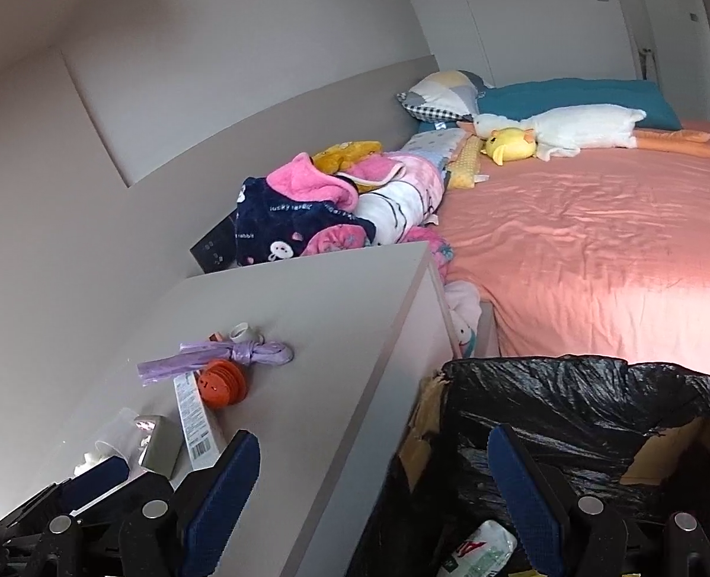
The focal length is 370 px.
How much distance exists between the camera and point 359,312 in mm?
355

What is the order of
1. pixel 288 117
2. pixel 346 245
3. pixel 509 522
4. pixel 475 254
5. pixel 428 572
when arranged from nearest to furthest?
pixel 428 572
pixel 509 522
pixel 346 245
pixel 475 254
pixel 288 117

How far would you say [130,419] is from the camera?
0.338 meters

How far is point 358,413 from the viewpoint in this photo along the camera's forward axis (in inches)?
10.30

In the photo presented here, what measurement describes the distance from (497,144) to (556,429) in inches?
48.39

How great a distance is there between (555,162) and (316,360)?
49.98 inches

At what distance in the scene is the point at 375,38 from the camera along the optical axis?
4.977ft

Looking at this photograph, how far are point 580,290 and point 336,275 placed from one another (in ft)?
1.820

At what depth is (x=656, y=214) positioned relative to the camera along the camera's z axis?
2.392 ft

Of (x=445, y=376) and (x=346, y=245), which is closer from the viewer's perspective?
(x=445, y=376)

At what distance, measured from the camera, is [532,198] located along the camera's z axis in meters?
0.993

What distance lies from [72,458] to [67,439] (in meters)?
0.065

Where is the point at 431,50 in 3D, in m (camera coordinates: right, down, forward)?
(0.545, -1.849, 2.322)

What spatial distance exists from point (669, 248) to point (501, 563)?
78.5 centimetres

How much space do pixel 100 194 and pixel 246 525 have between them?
59.0cm

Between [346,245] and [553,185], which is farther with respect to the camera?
[553,185]

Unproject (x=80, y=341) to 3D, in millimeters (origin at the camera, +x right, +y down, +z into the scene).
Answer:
(-456, 67, 475)

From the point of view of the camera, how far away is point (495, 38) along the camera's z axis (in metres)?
2.097

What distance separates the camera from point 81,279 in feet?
1.588

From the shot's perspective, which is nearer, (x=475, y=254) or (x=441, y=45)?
(x=475, y=254)

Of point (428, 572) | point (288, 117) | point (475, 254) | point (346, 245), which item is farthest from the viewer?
point (288, 117)

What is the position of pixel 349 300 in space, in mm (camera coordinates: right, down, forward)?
(-5, 12, 378)

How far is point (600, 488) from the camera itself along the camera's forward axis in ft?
1.117
